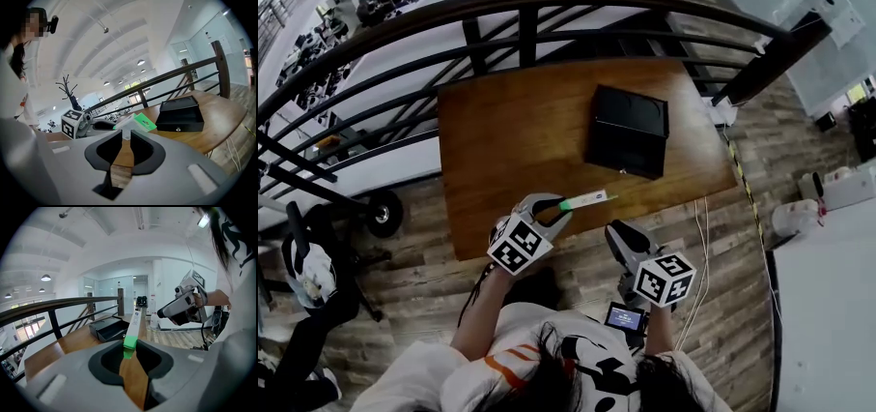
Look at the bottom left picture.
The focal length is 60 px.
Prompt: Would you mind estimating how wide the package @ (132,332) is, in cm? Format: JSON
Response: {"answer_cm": 2.1}

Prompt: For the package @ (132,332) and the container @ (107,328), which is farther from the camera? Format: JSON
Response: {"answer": "container"}

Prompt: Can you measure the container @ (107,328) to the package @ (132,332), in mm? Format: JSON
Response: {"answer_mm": 335}

